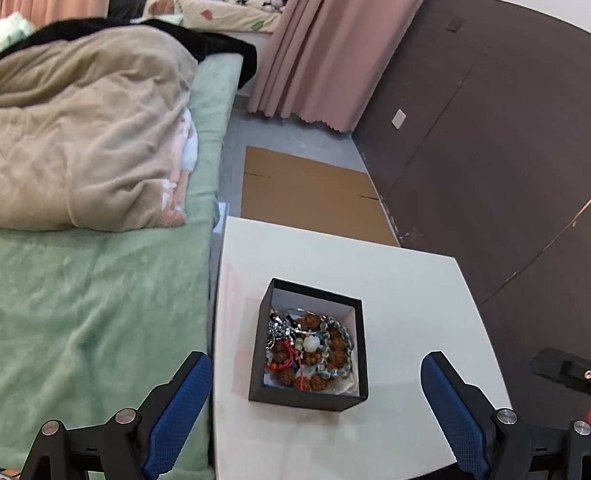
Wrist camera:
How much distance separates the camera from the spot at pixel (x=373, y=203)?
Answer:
1.436 meters
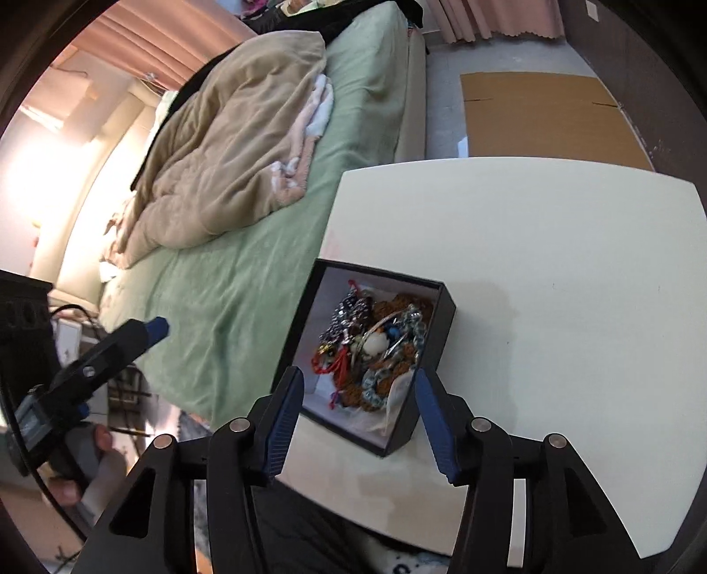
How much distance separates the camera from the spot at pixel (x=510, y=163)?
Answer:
0.211 meters
